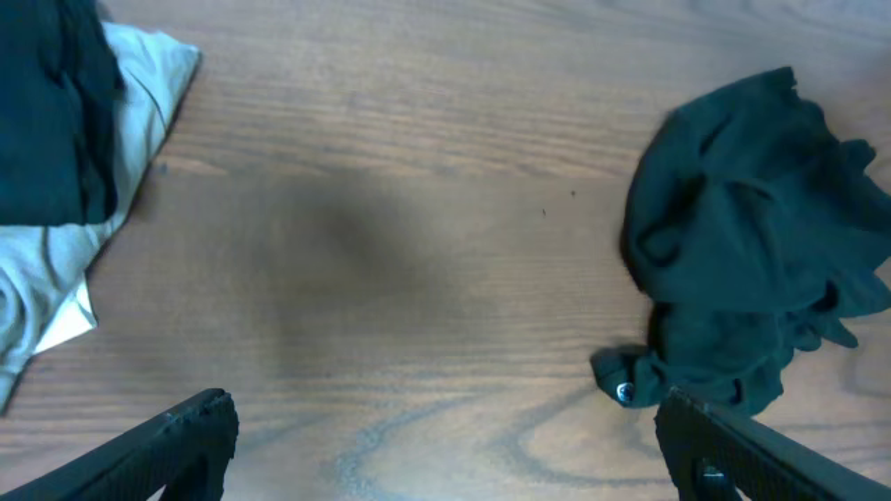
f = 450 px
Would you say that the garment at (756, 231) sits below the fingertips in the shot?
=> No.
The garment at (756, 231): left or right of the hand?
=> Right.
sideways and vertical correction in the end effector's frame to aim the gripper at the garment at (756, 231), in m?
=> Right 0.263 meters, then down 0.081 meters.
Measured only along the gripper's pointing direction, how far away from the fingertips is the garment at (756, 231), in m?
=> 0.282 meters.
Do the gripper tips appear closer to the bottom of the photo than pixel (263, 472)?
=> No.
